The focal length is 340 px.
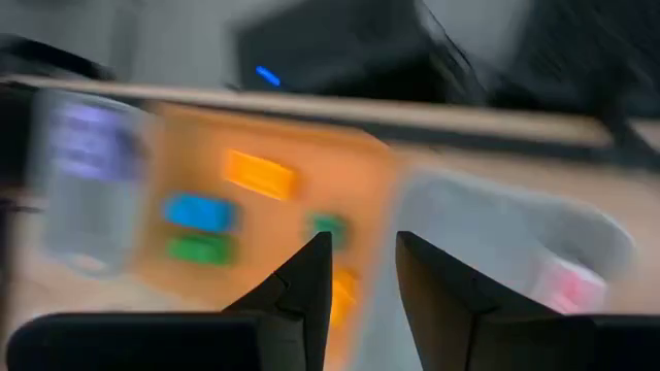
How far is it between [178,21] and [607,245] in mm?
1214

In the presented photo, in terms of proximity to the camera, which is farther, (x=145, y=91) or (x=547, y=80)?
(x=547, y=80)

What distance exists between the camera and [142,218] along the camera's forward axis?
35.6 centimetres

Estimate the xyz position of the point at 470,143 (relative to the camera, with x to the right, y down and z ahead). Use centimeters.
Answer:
(11.3, -3.5, 27.0)

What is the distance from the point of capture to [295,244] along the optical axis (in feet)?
1.13

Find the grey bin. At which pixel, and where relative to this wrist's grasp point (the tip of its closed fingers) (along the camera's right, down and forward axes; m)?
(485, 227), offset (0.118, 0.015, 0.167)

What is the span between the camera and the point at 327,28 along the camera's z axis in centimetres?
73.0

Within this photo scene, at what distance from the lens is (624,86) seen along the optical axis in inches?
8.82

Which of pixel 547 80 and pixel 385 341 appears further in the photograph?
pixel 547 80

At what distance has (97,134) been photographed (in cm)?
34.3

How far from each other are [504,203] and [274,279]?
0.828ft

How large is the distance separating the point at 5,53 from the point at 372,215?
0.57 m

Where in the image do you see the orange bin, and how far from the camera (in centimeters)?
[360,176], 31.8 centimeters

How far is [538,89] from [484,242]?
355 millimetres

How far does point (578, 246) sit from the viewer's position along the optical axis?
0.25 metres

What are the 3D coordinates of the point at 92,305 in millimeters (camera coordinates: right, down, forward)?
(-341, 169, 469)

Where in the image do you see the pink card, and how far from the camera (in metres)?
(567,283), 0.252 metres

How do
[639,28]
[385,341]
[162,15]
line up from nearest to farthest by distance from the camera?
[385,341] < [639,28] < [162,15]

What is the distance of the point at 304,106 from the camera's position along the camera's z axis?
0.33 metres

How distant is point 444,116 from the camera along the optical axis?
28.2 centimetres
